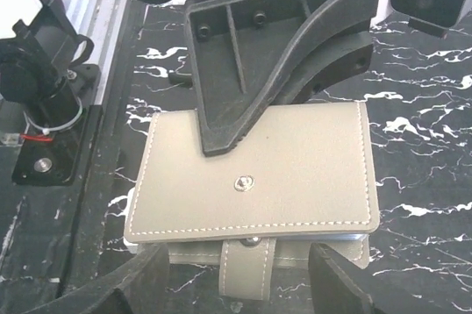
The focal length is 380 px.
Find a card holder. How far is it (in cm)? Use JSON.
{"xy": [287, 188], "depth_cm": 15.2}
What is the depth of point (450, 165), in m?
0.458
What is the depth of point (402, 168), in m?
0.454
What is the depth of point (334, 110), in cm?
17.2
